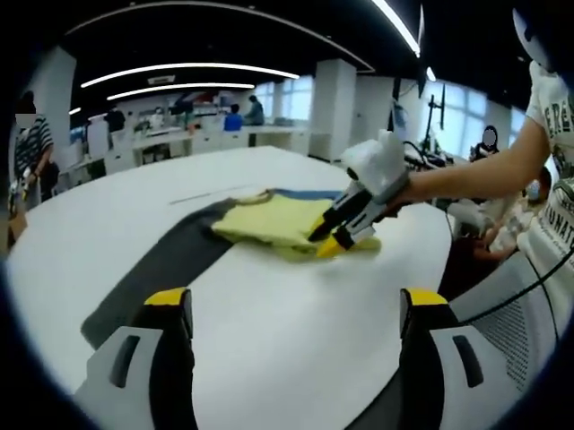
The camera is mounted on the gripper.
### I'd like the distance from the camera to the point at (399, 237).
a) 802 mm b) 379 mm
b)

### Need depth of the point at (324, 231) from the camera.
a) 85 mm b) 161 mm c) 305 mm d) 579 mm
c)

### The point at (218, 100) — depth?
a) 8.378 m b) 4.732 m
b)

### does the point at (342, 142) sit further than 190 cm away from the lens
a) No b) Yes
b)

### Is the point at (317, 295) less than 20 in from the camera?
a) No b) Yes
b)

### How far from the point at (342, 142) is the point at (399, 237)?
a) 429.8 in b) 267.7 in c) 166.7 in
c)

